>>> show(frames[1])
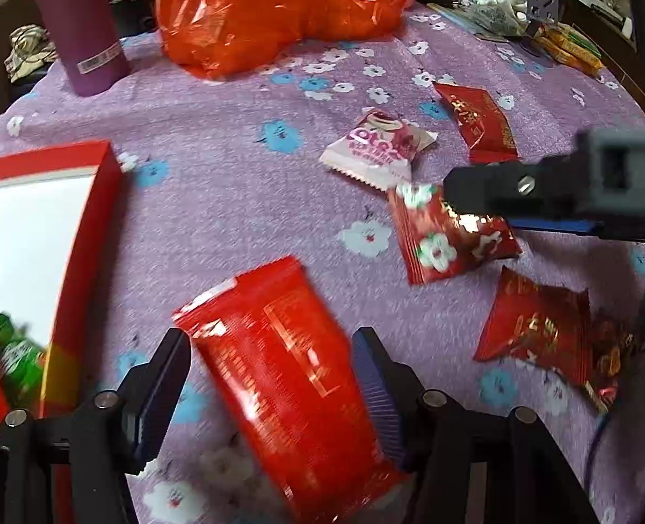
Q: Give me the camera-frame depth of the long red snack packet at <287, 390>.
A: roughly 11.9 cm
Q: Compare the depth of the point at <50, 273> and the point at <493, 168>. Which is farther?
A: the point at <50, 273>
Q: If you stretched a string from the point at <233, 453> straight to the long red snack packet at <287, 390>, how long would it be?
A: roughly 3.7 cm
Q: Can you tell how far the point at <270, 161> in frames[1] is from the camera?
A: roughly 19.2 cm
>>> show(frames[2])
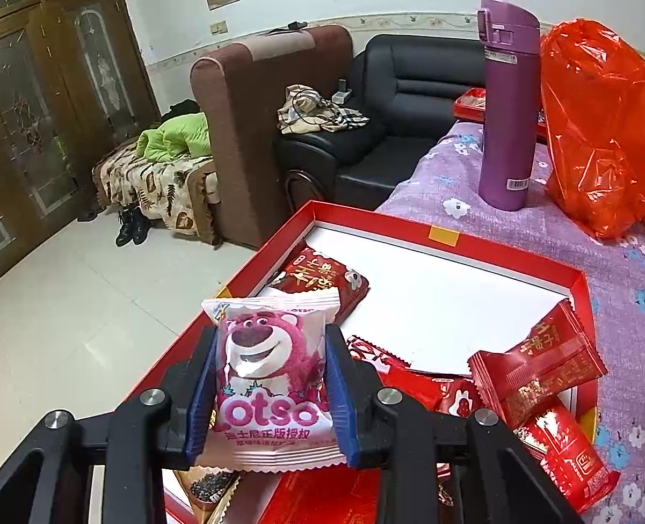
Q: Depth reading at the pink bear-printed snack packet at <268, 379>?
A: roughly 9.7 cm
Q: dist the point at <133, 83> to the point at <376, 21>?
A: roughly 226.1 cm
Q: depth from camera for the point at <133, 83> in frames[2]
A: roughly 236.8 cm
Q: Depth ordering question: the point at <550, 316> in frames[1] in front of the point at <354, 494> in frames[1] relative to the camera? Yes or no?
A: no
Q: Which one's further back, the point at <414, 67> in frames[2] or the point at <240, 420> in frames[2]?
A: the point at <414, 67> in frames[2]
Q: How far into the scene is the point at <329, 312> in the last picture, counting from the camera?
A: roughly 12.5 cm
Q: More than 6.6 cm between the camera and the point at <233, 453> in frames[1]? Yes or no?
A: yes
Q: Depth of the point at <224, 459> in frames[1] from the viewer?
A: roughly 11.4 cm
